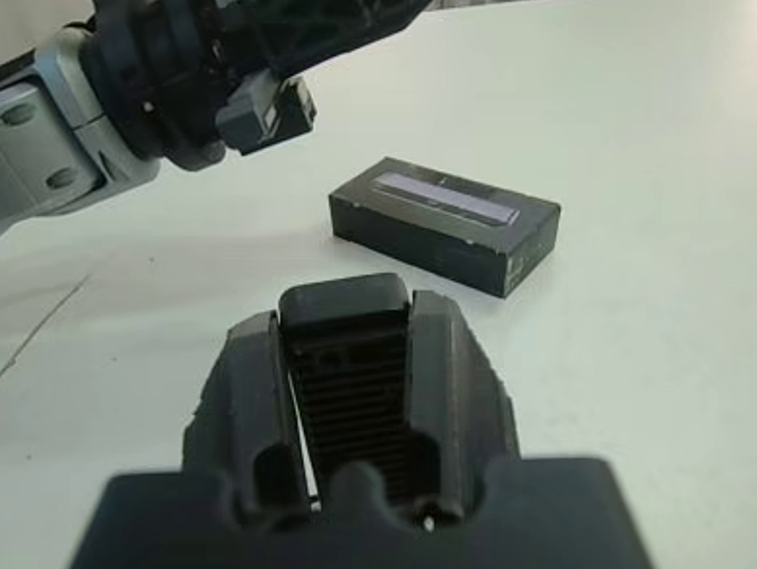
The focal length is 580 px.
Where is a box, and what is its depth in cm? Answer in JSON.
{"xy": [481, 236], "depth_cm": 27.1}
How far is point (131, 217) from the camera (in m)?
0.370
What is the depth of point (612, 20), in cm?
58.7
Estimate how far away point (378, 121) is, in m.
0.450
